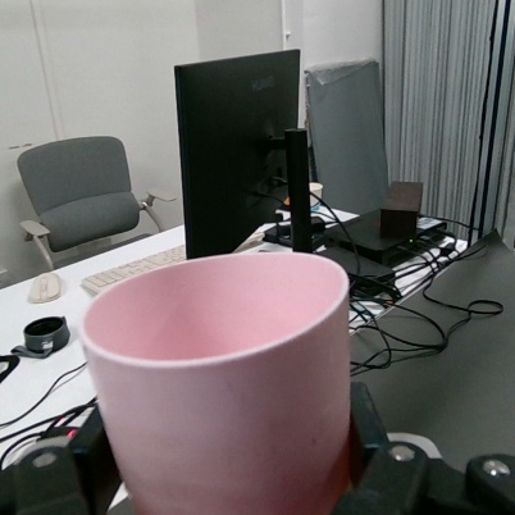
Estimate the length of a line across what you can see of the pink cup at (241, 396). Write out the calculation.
Physical size ≈ 5.8 cm
Endpoints: (98, 396), (349, 396)
Apparent size = 349 - 98 = 251 px
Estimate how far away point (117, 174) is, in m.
2.179
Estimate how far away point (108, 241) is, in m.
2.250
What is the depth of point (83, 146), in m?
2.077
